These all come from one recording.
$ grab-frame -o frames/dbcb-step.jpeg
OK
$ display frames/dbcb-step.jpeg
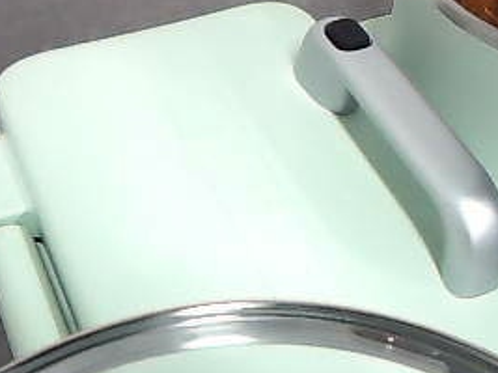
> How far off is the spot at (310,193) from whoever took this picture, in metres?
0.359
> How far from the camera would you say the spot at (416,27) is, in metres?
0.385
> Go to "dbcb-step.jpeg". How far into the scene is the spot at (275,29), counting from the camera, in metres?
0.438
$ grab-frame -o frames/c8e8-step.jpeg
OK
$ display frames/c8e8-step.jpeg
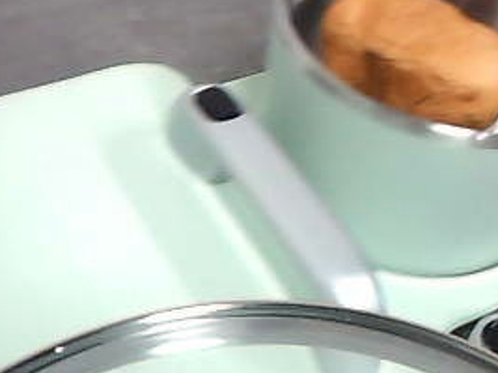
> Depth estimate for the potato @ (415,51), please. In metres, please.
0.386
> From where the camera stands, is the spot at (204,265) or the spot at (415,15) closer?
spot at (204,265)
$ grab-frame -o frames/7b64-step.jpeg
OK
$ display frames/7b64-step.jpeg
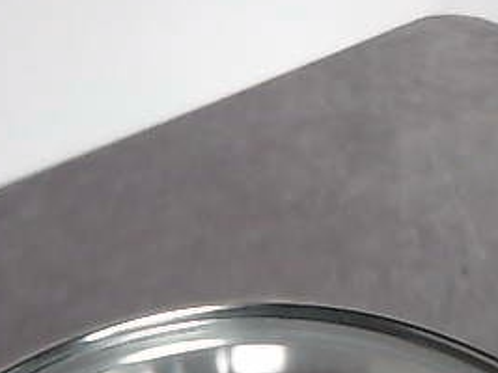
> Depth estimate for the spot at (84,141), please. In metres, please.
0.664
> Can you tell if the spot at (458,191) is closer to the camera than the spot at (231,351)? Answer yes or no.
no
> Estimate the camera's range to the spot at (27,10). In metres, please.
0.589
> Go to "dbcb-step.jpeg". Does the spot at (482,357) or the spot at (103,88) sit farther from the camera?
spot at (103,88)
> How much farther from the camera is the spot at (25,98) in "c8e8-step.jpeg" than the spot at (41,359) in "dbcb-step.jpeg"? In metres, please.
0.223
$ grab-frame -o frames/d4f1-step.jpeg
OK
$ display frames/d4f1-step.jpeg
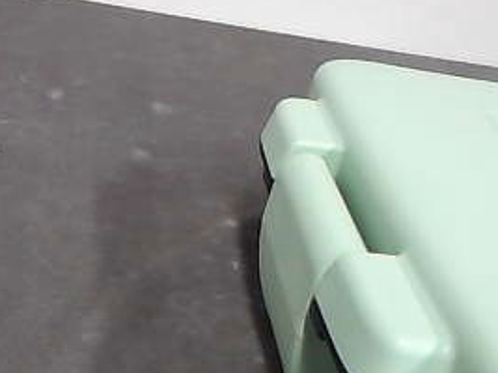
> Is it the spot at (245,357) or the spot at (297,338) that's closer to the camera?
spot at (297,338)
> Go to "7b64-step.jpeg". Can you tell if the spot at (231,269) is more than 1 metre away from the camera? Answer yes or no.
no
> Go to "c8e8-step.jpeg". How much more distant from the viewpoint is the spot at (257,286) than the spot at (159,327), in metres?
0.147
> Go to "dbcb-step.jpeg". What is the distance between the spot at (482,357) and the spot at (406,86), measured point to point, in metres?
0.189
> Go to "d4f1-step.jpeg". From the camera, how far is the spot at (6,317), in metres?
0.326
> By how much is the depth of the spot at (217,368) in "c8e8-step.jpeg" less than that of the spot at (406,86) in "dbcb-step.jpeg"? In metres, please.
0.163
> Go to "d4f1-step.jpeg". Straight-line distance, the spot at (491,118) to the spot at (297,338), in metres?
0.150
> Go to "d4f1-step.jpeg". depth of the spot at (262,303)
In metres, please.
0.371
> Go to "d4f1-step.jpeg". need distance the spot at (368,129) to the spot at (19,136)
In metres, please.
0.211
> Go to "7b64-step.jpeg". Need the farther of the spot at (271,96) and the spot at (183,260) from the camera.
spot at (271,96)
